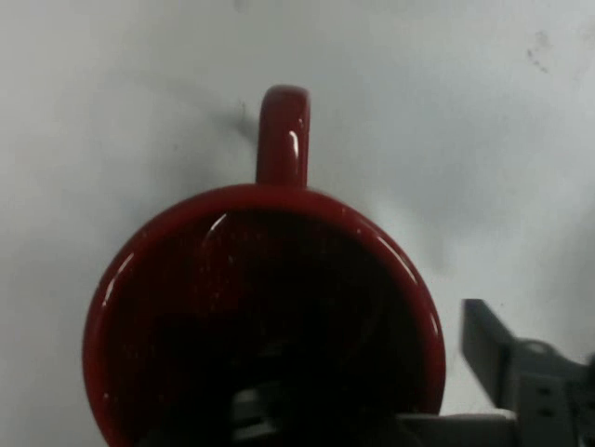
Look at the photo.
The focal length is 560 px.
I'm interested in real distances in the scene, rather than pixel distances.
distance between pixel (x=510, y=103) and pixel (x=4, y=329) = 23.2cm.
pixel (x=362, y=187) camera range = 22.9cm.
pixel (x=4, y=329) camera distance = 24.8cm.
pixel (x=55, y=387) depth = 25.2cm.
